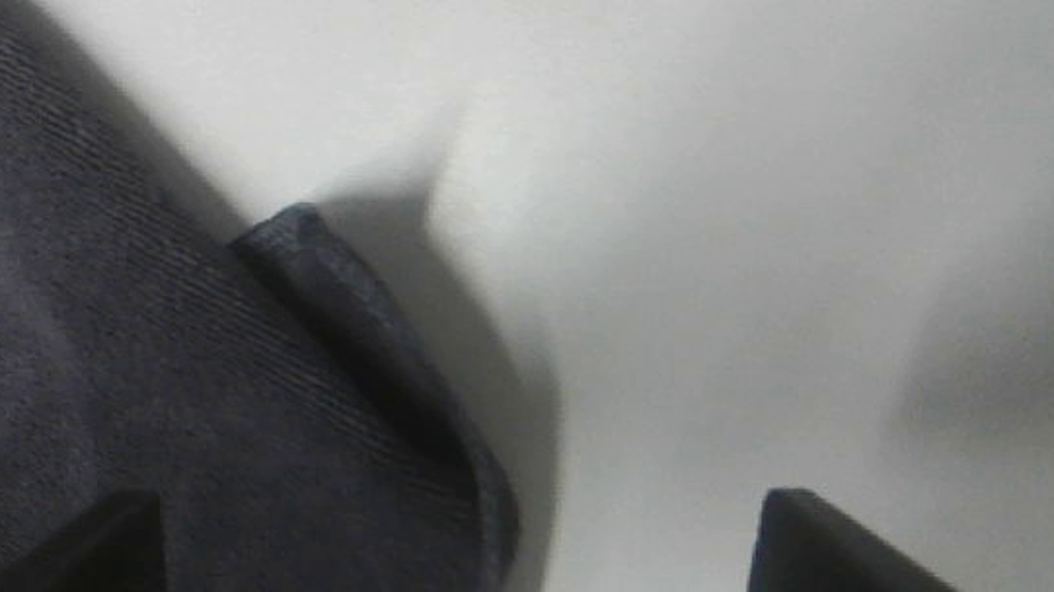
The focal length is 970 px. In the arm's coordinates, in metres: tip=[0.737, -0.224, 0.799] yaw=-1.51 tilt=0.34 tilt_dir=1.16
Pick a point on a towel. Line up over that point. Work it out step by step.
Towel: pixel (69, 382)
Going straight down, the gripper lands at: (542, 426)
Error right in the picture ≈ -0.095 m
Error up in the picture ≈ 0.000 m
Picture right, in the arm's axes = (cos(yaw), sin(yaw)) = (cos(-1.51), sin(-1.51)) = (0.061, -0.998)
Picture up, in the arm's axes = (-sin(yaw), cos(yaw)) = (0.998, 0.061)
Move = error right · picture right + error up · picture up = -0.095 · (0.061, -0.998) + 0.000 · (0.998, 0.061) = (-0.006, 0.095) m
Target = tip + move = (0.737, -0.224) + (-0.006, 0.095) = (0.731, -0.129) m
Length of the move = √((-0.006)² + 0.095²) = 0.095 m
Lined up before the move (within 0.02 m)? 0.095 ≥ 0.02, so no
